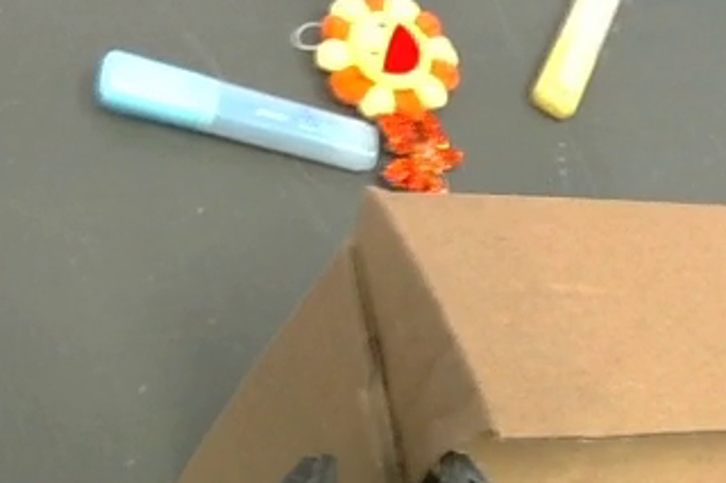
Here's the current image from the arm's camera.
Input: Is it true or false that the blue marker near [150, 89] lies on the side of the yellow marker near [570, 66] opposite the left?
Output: false
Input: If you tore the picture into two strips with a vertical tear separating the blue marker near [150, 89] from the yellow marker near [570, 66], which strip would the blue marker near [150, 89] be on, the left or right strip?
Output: left
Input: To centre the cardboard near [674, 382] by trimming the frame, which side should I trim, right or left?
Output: left
